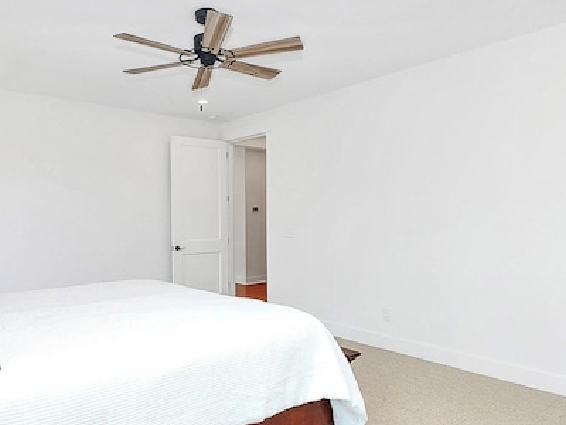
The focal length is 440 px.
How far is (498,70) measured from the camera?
3.33m

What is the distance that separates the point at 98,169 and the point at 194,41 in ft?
8.11

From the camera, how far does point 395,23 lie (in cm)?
290

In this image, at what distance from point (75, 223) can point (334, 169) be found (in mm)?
2732

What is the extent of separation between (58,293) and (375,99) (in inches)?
120

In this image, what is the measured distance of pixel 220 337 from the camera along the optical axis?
1786mm

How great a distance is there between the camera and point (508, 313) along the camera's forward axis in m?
3.28

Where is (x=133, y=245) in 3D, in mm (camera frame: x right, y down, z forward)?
(-1717, 383, 4890)

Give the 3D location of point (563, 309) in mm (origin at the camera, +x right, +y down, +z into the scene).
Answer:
(1839, 644, 3037)

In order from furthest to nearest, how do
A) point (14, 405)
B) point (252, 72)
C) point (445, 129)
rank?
point (445, 129) > point (252, 72) > point (14, 405)

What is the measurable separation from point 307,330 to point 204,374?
23.6 inches

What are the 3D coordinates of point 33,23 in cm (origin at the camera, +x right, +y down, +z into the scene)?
(-157, -118, 266)

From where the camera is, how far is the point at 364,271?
418 cm

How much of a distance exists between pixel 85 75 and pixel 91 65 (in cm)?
29

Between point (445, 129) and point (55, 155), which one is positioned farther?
point (55, 155)

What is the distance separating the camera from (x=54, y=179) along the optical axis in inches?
169

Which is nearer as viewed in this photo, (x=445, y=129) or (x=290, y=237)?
(x=445, y=129)

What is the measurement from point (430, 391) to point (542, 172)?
5.48ft

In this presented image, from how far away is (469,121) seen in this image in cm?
349

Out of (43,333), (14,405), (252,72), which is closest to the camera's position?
(14,405)

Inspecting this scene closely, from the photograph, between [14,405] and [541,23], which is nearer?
[14,405]

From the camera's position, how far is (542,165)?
10.3 feet

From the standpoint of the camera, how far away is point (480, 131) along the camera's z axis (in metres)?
3.43
